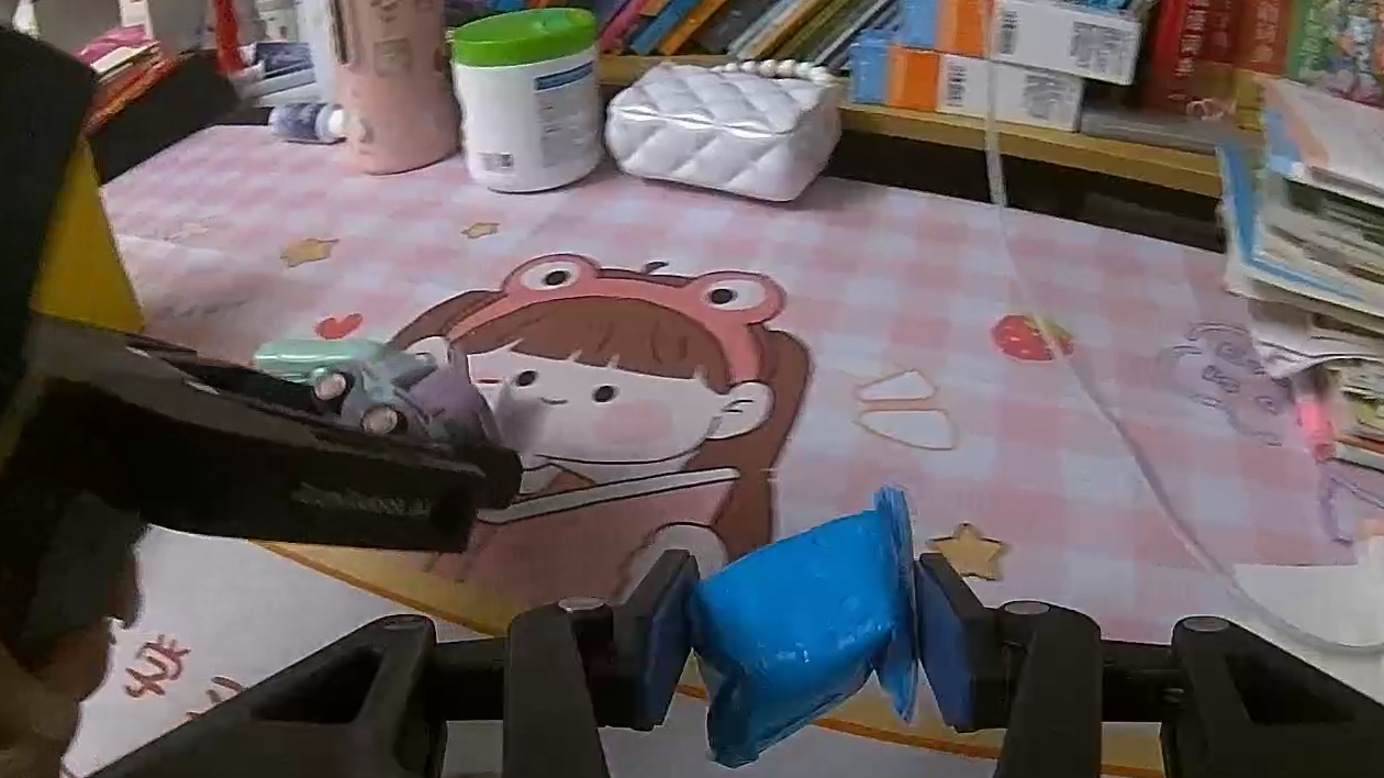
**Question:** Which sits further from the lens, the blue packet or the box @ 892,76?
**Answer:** The box.

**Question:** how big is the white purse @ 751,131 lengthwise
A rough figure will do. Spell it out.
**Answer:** Fourteen centimetres.

